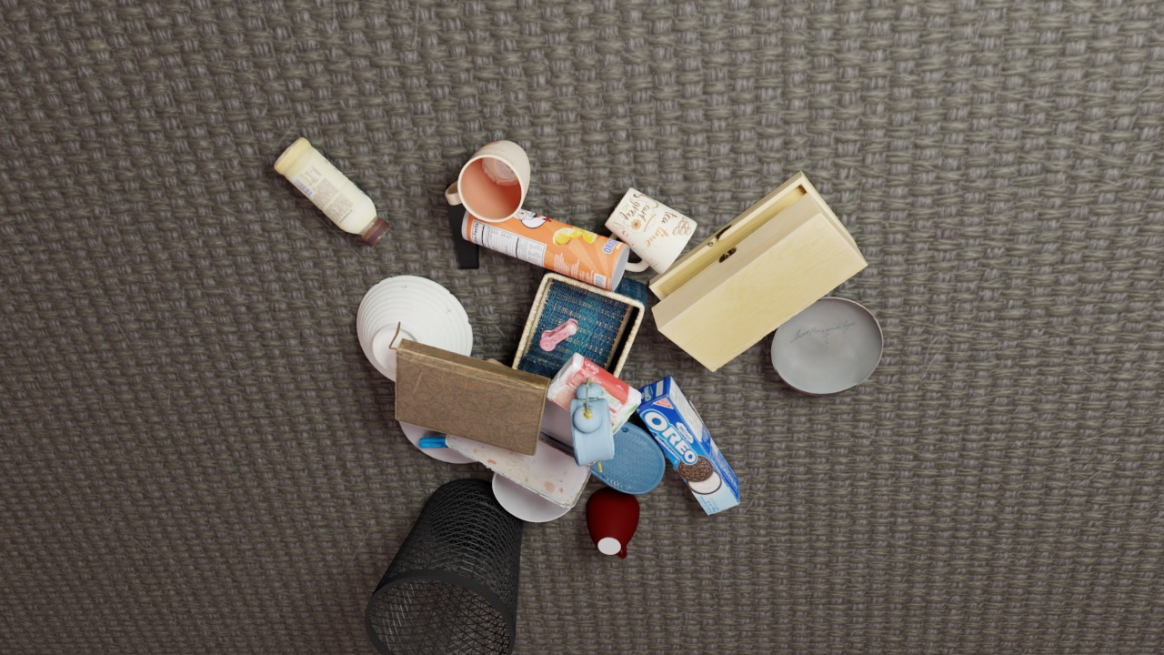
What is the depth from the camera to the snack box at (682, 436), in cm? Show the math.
Edges: (647, 385), (730, 508)
Actual span across the line of sight ≈ 22.3 cm
Span in pixels = √((730 - 647)² + (508 - 385)²) = 148 px
Focal length ≈ 830 px
Distance from the camera = focal length · actual span / span in pixels = 830 · 22.3 / 148 = 125.1 cm
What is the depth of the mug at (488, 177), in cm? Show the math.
Edges: (519, 145), (473, 216)
Actual span across the line of sight ≈ 10.7 cm
Span in pixels = √((519 - 473)² + (216 - 145)²) = 85 px
Distance from the camera = focal length · actual span / span in pixels = 830 · 10.7 / 85 = 104.5 cm
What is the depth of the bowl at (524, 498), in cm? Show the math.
Edges: (491, 479), (565, 514)
Actual span across the line of sight ≈ 12.8 cm
Span in pixels = √((565 - 491)² + (514 - 479)²) = 82 px
Distance from the camera = focal length · actual span / span in pixels = 830 · 12.8 / 82 = 129.6 cm
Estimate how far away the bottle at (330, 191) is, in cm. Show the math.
Edges: (285, 149), (381, 237)
Actual span across the line of sight ≈ 17.3 cm
Span in pixels = √((381 - 285)² + (237 - 149)²) = 130 px
Distance from the camera = focal length · actual span / span in pixels = 830 · 17.3 / 130 = 110.5 cm
